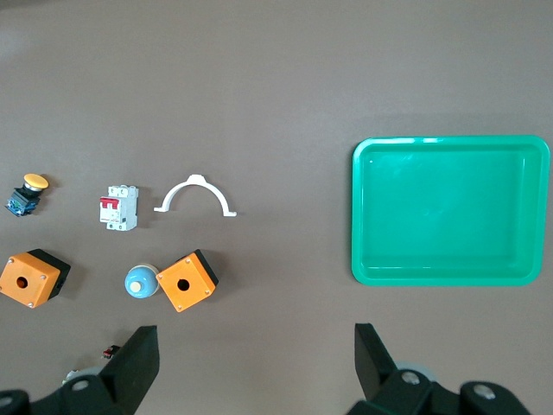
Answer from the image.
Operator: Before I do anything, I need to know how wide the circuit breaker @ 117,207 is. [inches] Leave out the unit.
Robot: 2.4
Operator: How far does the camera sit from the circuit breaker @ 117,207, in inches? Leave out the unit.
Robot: 22.4
